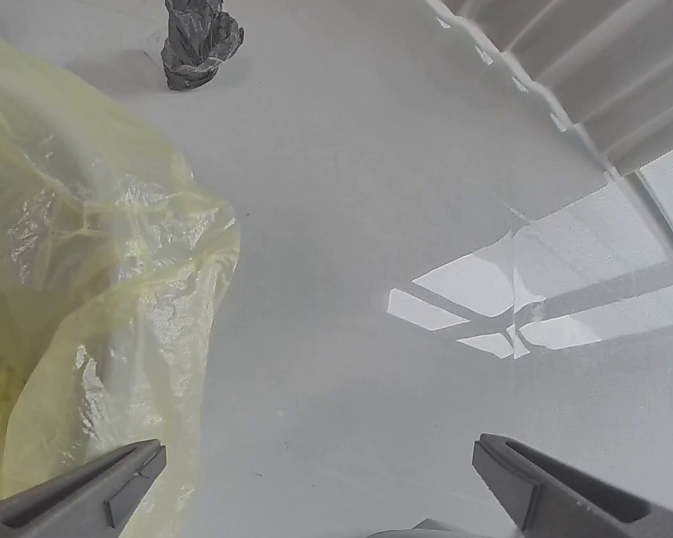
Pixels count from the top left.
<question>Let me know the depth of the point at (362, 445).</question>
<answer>36.1 cm</answer>
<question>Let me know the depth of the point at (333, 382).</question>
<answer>36.9 cm</answer>
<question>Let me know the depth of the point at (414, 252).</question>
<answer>49.4 cm</answer>
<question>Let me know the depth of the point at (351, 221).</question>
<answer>45.7 cm</answer>
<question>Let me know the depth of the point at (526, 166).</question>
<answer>79.2 cm</answer>
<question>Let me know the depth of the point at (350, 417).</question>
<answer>36.5 cm</answer>
